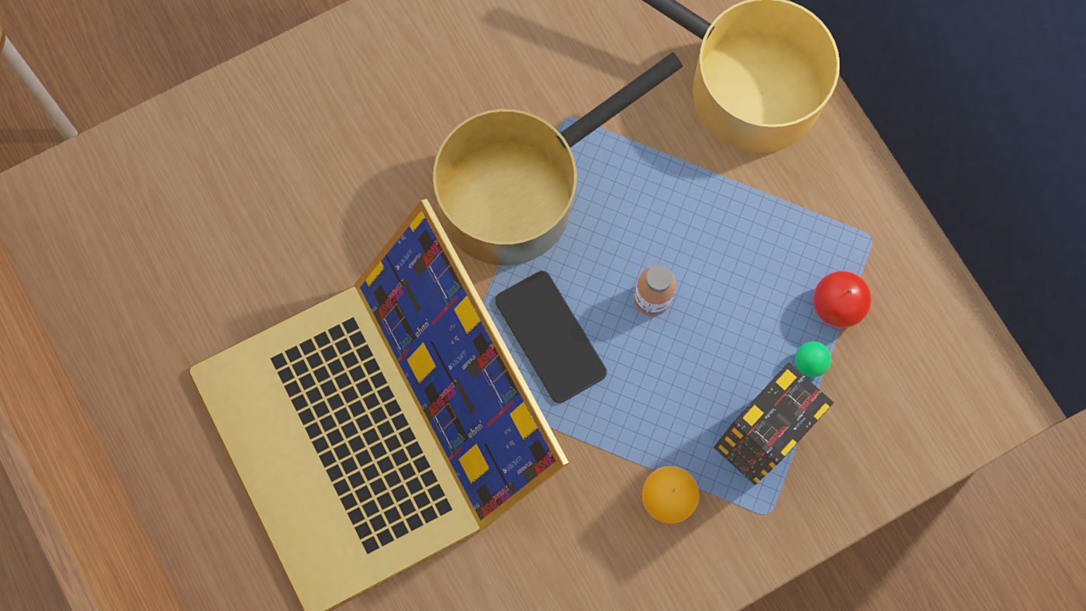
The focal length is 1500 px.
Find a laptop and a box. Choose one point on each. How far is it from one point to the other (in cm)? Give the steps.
Laptop: at (378, 421), depth ≈ 178.4 cm
Box: at (772, 423), depth ≈ 163.9 cm
Gap across the image ≈ 44.5 cm
Depth gap = 178.4 - 163.9 = 14.5 cm
Straight-line distance = sqrt(gap across the image^2 + depth gap^2) = sqrt(44.5^2 + 14.5^2) = 46.8 cm
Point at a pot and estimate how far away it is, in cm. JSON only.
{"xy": [759, 71], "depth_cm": 192.1}
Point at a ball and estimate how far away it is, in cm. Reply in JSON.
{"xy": [813, 359], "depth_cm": 178.4}
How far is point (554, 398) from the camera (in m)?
1.80
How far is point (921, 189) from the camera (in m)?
2.36
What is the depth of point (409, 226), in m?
1.70
